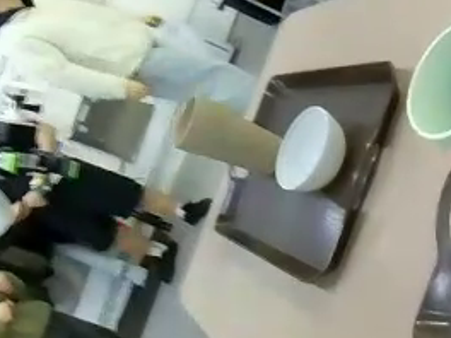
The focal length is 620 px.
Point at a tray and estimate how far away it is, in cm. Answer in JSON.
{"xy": [298, 231], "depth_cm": 83.1}
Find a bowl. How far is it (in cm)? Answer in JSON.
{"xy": [313, 147], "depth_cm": 77.1}
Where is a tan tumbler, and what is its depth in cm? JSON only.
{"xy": [210, 130], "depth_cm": 89.3}
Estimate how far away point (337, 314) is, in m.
0.690
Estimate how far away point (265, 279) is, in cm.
87.6
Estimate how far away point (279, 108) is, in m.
1.026
